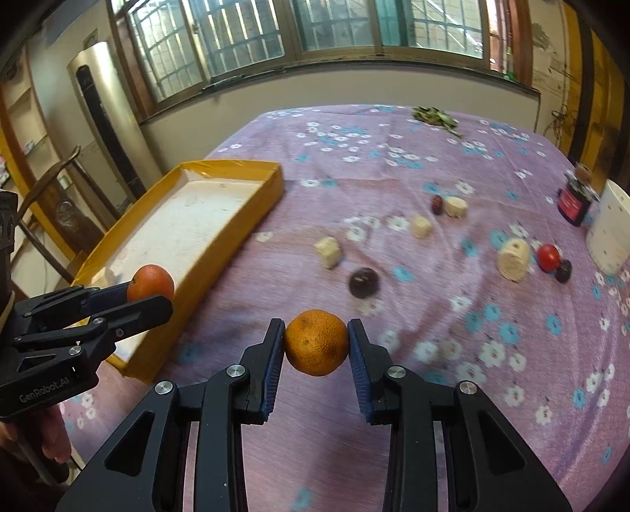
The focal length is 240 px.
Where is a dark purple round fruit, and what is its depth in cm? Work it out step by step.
Location: (363, 282)
Edges: (364, 267), (364, 299)
Size in pixels = 299 - 267 = 32 px
Actual size ≈ 2.6 cm
Distance = focal length × actual size / size in pixels = 240 × 2.6 / 32 = 19.5 cm
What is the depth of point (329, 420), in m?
0.142
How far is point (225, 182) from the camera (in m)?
0.367
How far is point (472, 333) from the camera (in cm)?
16.0
